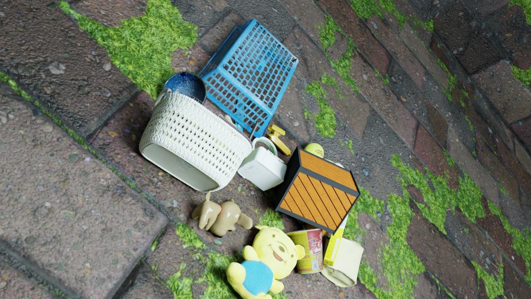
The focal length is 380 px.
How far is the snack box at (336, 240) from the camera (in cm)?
105.7
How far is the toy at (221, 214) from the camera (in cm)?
89.5
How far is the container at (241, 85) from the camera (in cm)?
116.5
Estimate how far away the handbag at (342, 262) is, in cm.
110.1
